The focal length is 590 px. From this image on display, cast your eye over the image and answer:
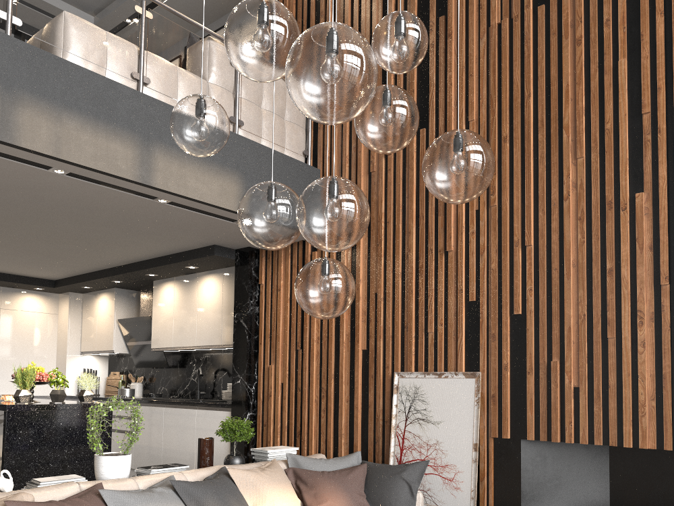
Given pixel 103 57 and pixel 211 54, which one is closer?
pixel 103 57

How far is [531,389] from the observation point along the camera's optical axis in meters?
3.79

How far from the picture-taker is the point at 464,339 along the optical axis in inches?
165

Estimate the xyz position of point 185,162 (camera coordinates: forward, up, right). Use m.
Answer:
(4.29, 0.62, -1.06)

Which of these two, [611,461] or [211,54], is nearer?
[611,461]

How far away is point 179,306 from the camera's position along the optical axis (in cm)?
661

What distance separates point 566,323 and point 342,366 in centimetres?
186

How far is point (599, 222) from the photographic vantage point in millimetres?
3760

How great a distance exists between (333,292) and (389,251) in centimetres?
259

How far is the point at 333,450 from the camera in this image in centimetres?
477

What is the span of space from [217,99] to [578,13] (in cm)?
256

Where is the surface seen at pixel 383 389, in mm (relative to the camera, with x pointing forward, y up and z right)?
(4564, -1072, 371)

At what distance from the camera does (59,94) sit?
366 centimetres

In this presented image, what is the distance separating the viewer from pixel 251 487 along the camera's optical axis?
3416 mm

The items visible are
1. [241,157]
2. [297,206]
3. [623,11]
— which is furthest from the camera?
[241,157]

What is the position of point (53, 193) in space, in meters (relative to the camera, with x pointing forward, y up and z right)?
(4.22, 0.40, -1.97)

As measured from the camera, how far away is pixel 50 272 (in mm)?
7187

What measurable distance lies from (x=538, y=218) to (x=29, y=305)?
670 centimetres

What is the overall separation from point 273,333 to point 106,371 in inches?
155

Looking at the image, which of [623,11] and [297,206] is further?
[623,11]

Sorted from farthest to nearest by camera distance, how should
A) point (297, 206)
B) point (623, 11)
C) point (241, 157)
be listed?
point (241, 157) > point (623, 11) > point (297, 206)

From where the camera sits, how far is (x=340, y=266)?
226 centimetres

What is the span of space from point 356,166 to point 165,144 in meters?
1.66
